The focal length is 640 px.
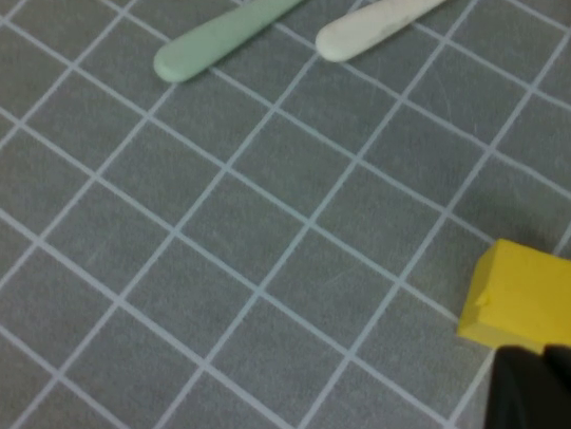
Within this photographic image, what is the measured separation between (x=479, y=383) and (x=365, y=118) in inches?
5.18

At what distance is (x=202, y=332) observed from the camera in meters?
0.280

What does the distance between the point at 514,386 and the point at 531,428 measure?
0.014 m

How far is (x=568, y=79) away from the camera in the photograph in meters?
0.317

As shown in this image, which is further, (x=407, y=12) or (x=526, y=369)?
(x=407, y=12)

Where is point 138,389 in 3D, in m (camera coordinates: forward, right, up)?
(0.272, -0.062, -0.074)

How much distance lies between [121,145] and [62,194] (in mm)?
36

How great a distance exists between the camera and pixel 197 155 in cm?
30.8

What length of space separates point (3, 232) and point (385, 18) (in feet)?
0.687

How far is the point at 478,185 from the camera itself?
0.979ft

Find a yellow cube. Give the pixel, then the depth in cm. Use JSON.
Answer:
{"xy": [525, 295], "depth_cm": 24.5}

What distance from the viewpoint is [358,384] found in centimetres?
27.0

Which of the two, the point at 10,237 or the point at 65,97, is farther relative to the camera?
the point at 65,97

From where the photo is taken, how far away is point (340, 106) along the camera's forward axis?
1.031ft

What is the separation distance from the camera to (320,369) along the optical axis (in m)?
0.273

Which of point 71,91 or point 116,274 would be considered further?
point 71,91

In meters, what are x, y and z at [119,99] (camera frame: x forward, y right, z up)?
(0.319, -0.082, 0.057)

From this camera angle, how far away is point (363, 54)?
1.062 feet
